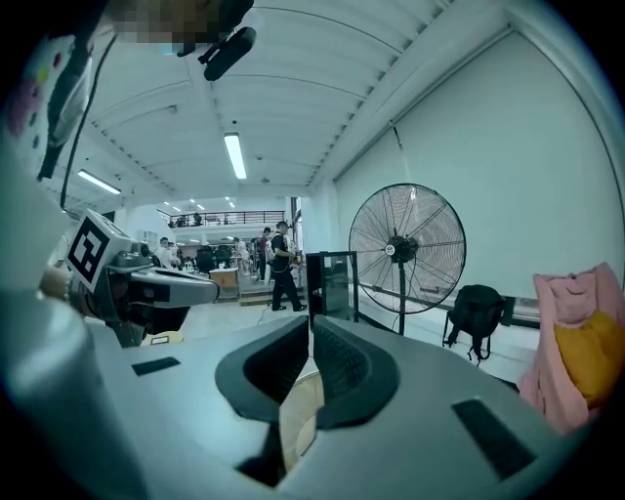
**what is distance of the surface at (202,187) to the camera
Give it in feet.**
10.0 ft

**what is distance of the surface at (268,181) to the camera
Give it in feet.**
9.2 ft

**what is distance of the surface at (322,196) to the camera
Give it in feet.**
10.3 ft

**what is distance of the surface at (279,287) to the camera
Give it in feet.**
8.8 ft

